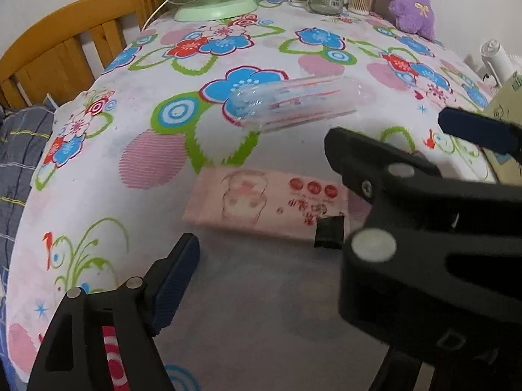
(1) If the image were flipped top-to-bottom, would the pink wipes pack lie to the left or right of the purple plush toy?
Solution: left
(2) After turning this image a quarter turn clockwise, is the purple plush toy below or above the pink wipes pack?
Solution: below
(3) If the rule is 'grab the pink wipes pack unless it is farther from the camera than the purple plush toy', should the pink wipes pack be grabbed?
Solution: yes
